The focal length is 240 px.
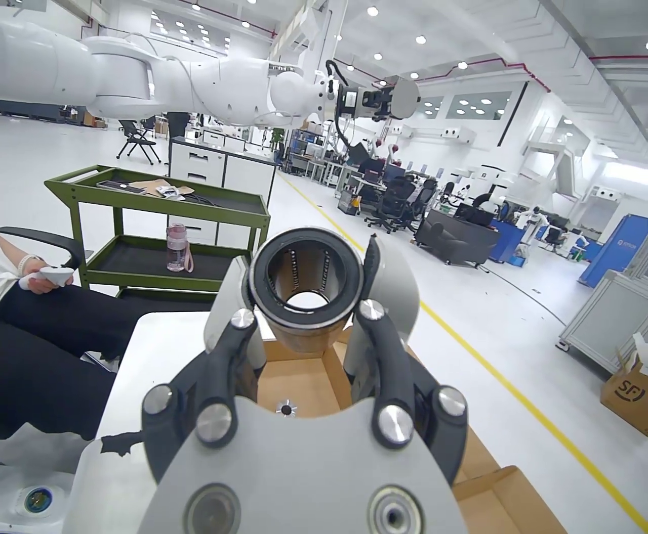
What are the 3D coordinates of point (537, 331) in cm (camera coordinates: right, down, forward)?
(198.7, 68.9, 206.5)

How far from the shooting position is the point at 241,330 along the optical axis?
0.276 ft

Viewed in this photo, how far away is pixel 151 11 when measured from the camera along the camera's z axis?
5085 millimetres

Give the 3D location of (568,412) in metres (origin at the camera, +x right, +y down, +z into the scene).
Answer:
(1.507, 0.949, 1.290)

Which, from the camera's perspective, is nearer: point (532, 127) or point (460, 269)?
point (460, 269)

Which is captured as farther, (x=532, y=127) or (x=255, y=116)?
(x=532, y=127)

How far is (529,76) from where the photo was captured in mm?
4102

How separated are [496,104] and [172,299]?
6.55 metres

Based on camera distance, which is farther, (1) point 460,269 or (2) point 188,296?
(1) point 460,269

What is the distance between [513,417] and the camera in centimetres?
120.1

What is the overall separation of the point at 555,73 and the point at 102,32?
915.1 cm

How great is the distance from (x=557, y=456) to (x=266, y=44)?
26.740 ft

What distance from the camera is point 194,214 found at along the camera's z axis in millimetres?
829

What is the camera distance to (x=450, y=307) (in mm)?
2128

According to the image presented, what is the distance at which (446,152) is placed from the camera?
17.641ft

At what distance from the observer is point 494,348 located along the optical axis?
171.3 centimetres

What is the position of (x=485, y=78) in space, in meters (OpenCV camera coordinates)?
(3.533, -3.733, 4.781)

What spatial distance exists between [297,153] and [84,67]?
599.9 cm

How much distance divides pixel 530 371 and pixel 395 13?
541.0 cm

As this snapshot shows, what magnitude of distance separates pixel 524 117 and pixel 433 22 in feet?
7.92

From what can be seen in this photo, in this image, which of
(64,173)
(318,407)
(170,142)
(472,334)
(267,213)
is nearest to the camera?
(318,407)

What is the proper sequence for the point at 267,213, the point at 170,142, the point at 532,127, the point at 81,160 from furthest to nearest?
1. the point at 532,127
2. the point at 81,160
3. the point at 170,142
4. the point at 267,213

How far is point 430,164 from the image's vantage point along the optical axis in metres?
5.63
